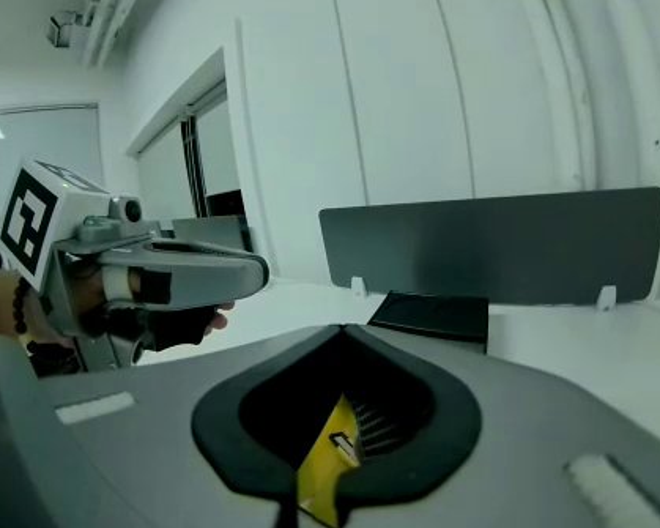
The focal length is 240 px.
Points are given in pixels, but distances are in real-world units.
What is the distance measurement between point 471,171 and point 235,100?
0.927 metres

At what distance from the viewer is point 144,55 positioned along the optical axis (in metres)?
1.238

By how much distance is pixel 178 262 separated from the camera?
13.5 centimetres

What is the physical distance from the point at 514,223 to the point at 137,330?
0.571 m

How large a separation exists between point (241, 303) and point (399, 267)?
0.503 m

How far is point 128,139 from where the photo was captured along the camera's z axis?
70.66 inches

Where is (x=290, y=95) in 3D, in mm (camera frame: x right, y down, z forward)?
(-144, -569, 678)

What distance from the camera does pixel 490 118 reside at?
419 millimetres

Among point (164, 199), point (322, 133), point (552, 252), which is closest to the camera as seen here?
point (552, 252)

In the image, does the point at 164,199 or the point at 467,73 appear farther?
the point at 164,199

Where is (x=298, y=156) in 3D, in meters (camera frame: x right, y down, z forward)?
(-0.113, -0.365, 0.759)

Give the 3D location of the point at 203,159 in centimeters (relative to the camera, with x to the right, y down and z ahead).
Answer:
(-86.1, -66.1, 139.3)

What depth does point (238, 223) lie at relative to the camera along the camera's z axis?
91.3 cm

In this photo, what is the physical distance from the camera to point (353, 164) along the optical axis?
0.661m

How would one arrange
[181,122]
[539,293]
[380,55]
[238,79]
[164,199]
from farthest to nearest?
[164,199]
[181,122]
[238,79]
[380,55]
[539,293]

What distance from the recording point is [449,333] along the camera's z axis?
1.191 feet

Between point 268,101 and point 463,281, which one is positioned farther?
point 268,101

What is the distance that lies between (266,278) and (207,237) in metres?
1.105

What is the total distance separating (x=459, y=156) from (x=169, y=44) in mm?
1891

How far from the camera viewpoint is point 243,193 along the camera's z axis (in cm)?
94.8

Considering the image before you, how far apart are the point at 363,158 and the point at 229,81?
0.717 meters

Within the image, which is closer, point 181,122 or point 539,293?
point 539,293

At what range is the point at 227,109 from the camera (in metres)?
1.113
